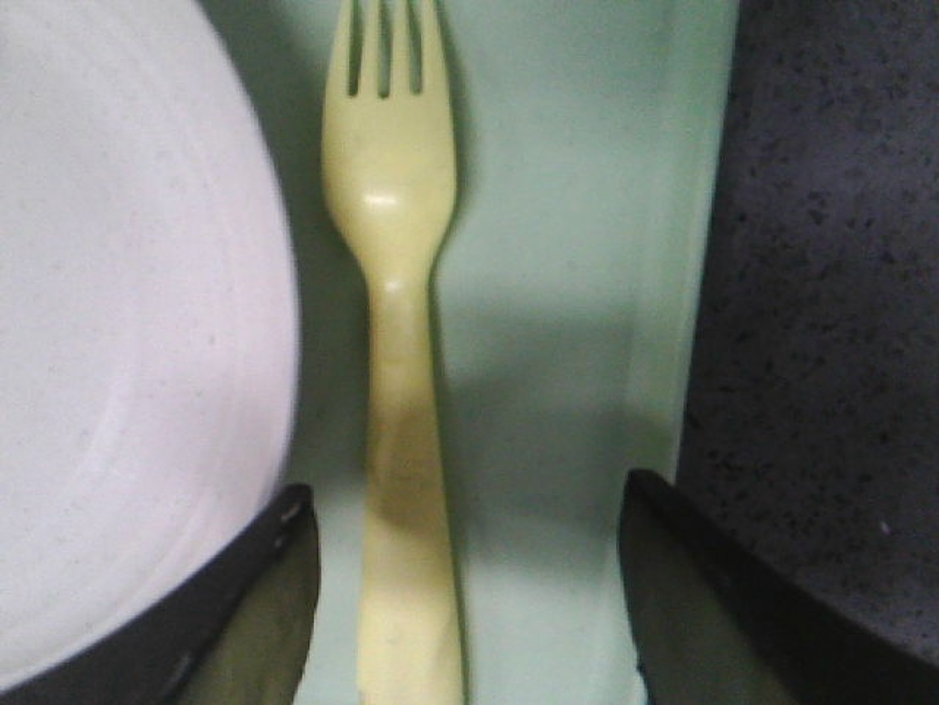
To slide the plate at pixel column 148, row 294 toward the centre of the photo, which side of it should I push, left or right? Answer: left
Should someone behind the camera, looking the same way, grab the plate at pixel column 148, row 294 with their right or left hand if they want to reach across their body? Answer: right
